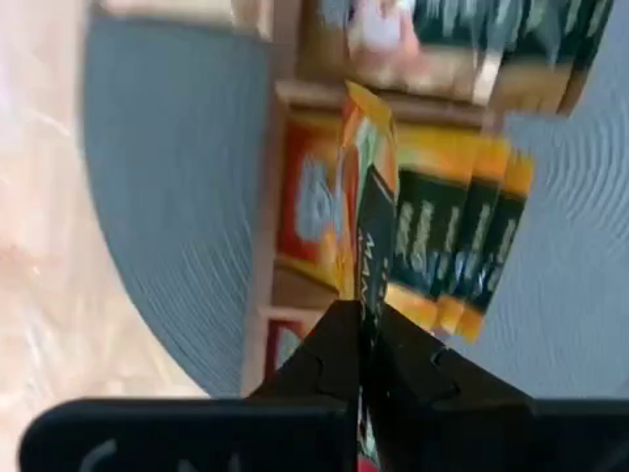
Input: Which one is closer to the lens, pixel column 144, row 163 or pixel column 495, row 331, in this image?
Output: pixel column 144, row 163
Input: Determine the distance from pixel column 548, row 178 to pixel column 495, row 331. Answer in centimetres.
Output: 8.7
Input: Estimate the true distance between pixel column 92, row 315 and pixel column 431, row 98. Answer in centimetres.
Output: 18.5
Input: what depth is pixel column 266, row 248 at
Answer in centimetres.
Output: 16.6
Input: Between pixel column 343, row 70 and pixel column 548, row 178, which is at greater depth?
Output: pixel column 548, row 178
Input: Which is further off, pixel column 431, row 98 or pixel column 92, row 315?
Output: pixel column 92, row 315
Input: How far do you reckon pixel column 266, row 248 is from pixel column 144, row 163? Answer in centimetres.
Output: 6.9
